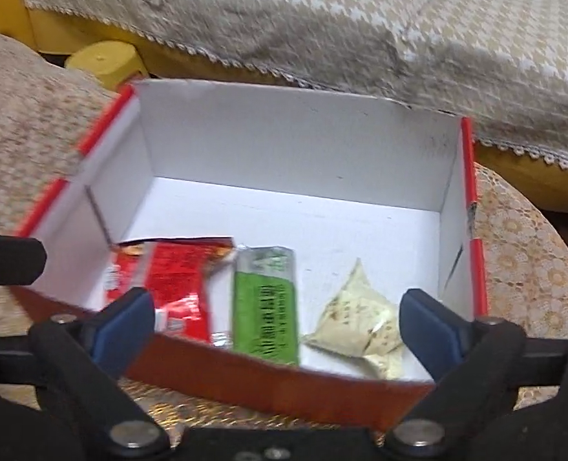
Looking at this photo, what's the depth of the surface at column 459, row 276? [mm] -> 287 mm
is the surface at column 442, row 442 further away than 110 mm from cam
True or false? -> false
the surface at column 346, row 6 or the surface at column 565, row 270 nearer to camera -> the surface at column 565, row 270
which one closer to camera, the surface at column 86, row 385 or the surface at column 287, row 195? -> the surface at column 86, row 385
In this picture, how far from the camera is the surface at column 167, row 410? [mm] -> 305 mm
